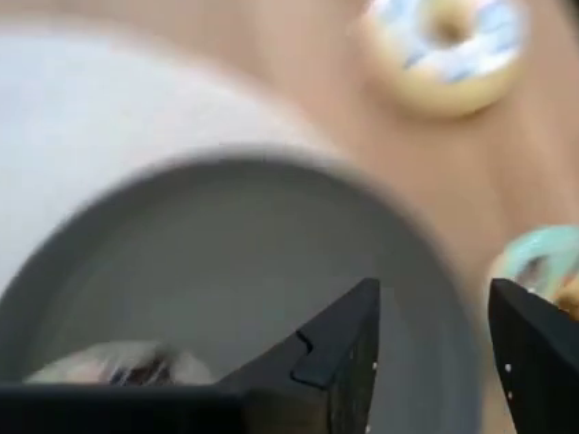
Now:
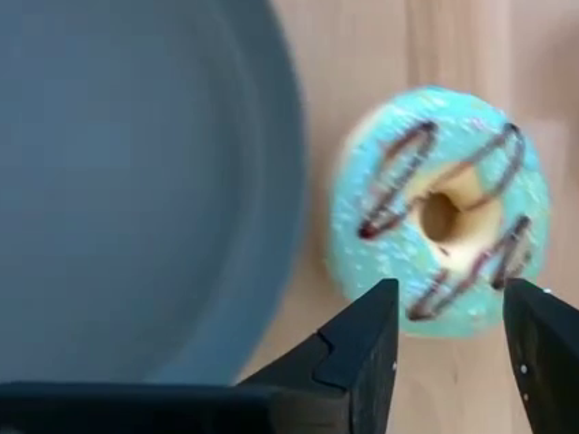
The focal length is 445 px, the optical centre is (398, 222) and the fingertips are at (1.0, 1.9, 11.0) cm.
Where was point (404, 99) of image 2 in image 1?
[511, 246]
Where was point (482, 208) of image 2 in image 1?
out of view
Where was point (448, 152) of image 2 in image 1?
[556, 272]
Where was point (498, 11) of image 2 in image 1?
[550, 153]
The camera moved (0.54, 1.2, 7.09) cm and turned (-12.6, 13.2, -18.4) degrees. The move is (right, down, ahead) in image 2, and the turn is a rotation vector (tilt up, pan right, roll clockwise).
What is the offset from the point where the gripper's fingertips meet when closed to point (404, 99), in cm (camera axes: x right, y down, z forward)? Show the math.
In image 1: (511, 246)
Lens distortion: small
Corrected for the turn = (511, 246) rotated by (12.6, -13.2, 18.4) degrees = (410, 167)
Parallax in y = 167 - 99 = 68 px
Pixels from centre = 167 - 222 = -55 px
Depth = (focal length × move down - pixels from centre × move ahead) / parallax = (445 × 1.2 - (-55) × 7.09) / 68 = (534 - (-389.95)) / 68 = 923.95 / 68 = 13.6 cm
Right of the camera = (x - centre x) × depth / focal length = (404 - 398) × 13.6 / 445 = 0.2 cm
Down from the camera = (y - centre y) × depth / focal length = (99 - 222) × 13.6 / 445 = -3.8 cm
Offset = (right, down, depth) - fingertips = (0.2, -3.8, 13.6) - (1.0, 1.9, 11.0) = (-0.8, -5.7, 2.6) cm
Would the fingertips close on that exact spot? no
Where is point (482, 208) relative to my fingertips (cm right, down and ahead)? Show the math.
In image 1: out of view, so can't triangulate
Depth ≈ 13.8 cm
Right of the camera = (x - centre x) × depth / focal length = (482 - 398) × 13.8 / 445 = 2.6 cm
Down from the camera = (y - centre y) × depth / focal length = (208 - 222) × 13.8 / 445 = -0.4 cm
Offset = (right, down, depth) - fingertips = (2.6, -0.4, 13.8) - (1.0, 1.9, 11.0) = (1.6, -2.3, 2.8) cm
Would the fingertips close on that exact spot? no
